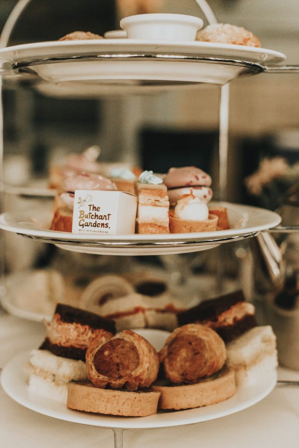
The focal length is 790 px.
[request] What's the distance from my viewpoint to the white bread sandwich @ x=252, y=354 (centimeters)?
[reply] 67.1 cm.
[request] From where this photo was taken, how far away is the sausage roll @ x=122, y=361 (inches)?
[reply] 23.9 in.
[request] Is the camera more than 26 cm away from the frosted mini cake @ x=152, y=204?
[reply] Yes.
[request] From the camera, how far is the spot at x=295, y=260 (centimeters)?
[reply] 73.3 cm.
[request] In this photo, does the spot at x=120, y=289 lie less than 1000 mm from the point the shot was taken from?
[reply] Yes.
